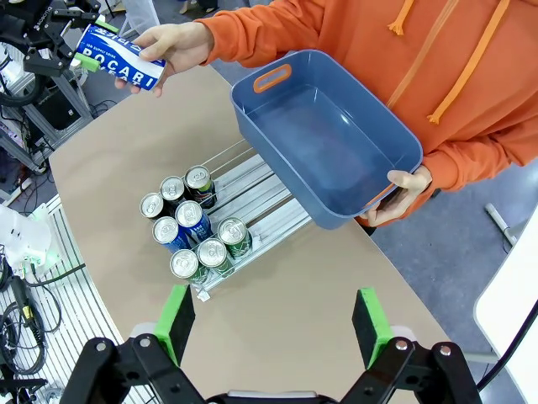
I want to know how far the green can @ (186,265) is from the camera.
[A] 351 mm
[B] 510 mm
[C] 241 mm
B
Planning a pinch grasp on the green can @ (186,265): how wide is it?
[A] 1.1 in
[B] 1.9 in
B
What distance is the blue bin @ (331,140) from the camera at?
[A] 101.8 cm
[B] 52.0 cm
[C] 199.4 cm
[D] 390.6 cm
B
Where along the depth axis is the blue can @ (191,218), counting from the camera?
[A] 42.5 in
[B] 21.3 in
B
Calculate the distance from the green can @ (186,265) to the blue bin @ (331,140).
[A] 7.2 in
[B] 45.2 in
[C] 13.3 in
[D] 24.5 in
C
